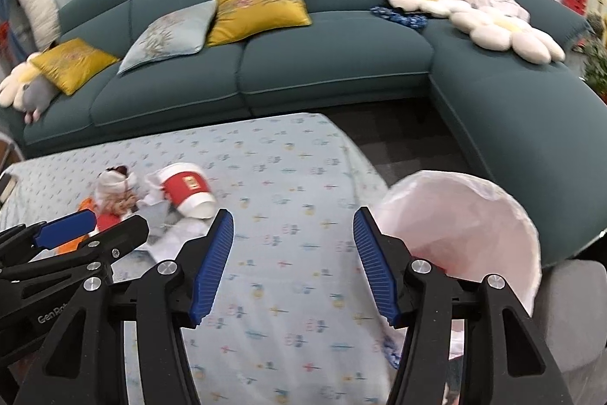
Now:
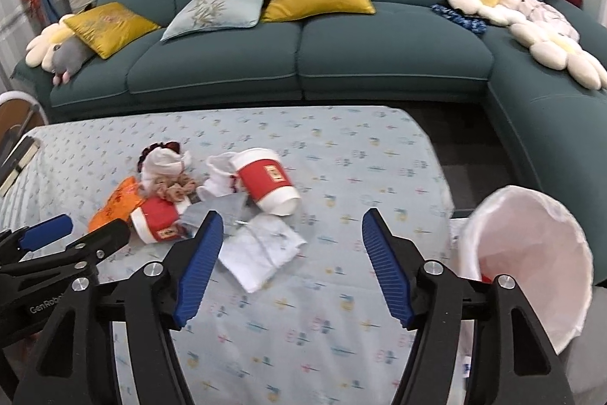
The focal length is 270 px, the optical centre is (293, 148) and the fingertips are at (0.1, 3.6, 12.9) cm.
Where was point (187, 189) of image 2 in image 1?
[129, 203]
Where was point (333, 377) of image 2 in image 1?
[249, 358]
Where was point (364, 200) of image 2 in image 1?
[275, 199]
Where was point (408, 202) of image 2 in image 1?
[316, 197]
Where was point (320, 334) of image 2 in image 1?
[235, 318]
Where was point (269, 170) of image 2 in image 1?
[186, 180]
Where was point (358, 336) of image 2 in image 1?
[269, 320]
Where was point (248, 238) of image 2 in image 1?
[174, 239]
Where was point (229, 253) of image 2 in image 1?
[161, 252]
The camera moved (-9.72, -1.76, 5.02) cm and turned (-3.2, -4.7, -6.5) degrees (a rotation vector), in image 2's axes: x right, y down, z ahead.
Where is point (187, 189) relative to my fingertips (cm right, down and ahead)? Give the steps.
Same point in image 1: (129, 203)
Lens distortion: too large to triangulate
Estimated depth ≈ 35.0 cm
Right of the camera ≈ -14.6 cm
Down from the camera ≈ 5.6 cm
From the fingertips = (right, down, depth) - fingertips = (-14.6, 5.6, 35.0) - (0.1, 3.6, 12.9) = (-14.7, 2.0, 22.1) cm
Between the fingers? no
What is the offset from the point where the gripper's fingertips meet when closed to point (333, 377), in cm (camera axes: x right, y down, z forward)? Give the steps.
Same point in image 1: (249, 358)
Lens distortion: too large to triangulate
Estimated depth ≈ 19.9 cm
Right of the camera ≈ 4.1 cm
Down from the camera ≈ 23.5 cm
From the fingertips = (right, down, depth) - fingertips = (4.1, 23.5, 19.9) - (0.1, 3.6, 12.9) = (4.0, 19.9, 7.0) cm
Between the fingers? no
